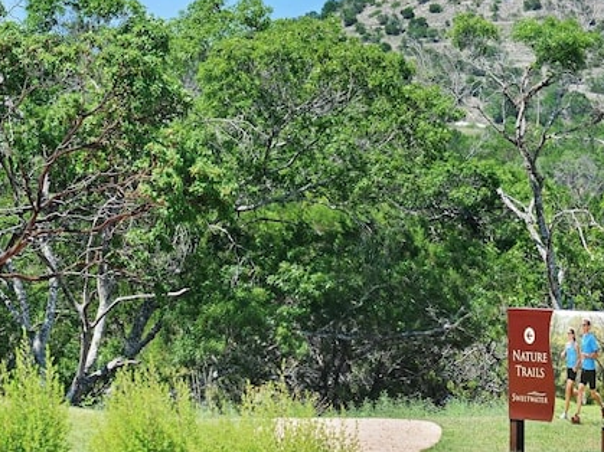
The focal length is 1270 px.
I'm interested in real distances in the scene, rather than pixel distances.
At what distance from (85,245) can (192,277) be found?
9.00 feet

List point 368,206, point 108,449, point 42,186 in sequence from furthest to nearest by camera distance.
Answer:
point 368,206, point 42,186, point 108,449

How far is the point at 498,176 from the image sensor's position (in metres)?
34.6

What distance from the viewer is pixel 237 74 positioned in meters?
28.6

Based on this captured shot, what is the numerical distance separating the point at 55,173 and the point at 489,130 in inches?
789

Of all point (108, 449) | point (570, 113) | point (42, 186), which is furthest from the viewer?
point (570, 113)

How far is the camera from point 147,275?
2713 cm

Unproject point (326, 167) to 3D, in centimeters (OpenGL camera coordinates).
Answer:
(56, 133, -2902)

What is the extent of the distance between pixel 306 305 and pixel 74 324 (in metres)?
6.14

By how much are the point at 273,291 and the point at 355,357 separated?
3.31 m

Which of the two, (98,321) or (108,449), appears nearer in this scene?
(108,449)

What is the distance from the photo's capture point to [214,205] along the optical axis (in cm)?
2338

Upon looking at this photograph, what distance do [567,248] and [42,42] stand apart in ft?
50.0

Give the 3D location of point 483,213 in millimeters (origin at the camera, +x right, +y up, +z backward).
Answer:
(4850, 325, -33983)

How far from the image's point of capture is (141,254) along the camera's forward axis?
26.6 meters

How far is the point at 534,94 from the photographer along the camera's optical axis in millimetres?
30155

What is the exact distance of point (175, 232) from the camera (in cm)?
2661

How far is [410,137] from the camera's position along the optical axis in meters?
31.6

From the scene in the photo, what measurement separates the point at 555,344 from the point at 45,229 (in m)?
13.3

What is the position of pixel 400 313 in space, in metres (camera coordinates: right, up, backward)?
(2.36, -2.10, -30.46)

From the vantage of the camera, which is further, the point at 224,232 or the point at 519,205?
the point at 519,205

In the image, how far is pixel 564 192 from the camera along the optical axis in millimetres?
37301
